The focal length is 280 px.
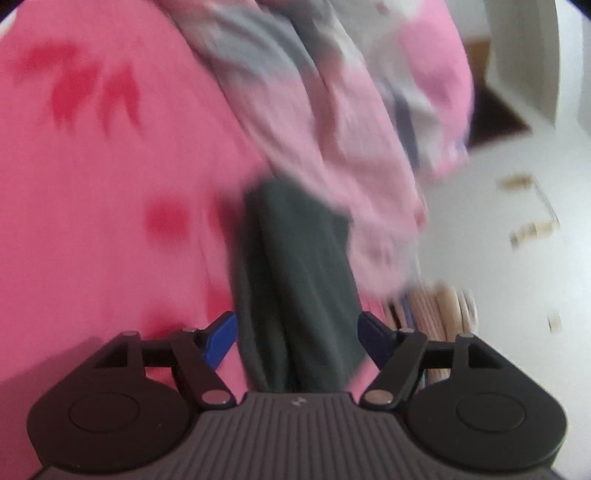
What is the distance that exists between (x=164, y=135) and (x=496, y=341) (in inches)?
64.61

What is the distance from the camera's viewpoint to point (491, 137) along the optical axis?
1.56 m

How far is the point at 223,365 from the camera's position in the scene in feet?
0.58

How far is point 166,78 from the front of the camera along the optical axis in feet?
0.65

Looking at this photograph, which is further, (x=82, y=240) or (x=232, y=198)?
(x=232, y=198)

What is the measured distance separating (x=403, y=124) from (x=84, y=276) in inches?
21.44

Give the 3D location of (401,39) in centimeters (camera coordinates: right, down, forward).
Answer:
(17.6, -36.8, 34.3)

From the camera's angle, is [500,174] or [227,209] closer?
[227,209]

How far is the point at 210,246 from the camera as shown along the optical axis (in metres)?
0.21

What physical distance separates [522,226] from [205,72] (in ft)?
5.88

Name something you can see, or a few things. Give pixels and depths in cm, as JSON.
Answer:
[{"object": "rumpled pink-and-grey garment", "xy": [332, 122], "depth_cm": 37.0}, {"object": "dark grey garment", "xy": [296, 280], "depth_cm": 24.1}]

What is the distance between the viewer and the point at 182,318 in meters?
0.16

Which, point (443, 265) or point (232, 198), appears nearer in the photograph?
point (232, 198)

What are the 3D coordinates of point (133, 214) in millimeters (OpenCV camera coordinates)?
(-101, -25, 146)

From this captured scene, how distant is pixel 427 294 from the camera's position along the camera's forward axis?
67.4 cm

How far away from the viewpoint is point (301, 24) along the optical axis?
285 mm

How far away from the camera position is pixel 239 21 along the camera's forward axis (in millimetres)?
241

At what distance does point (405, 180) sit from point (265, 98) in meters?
0.32
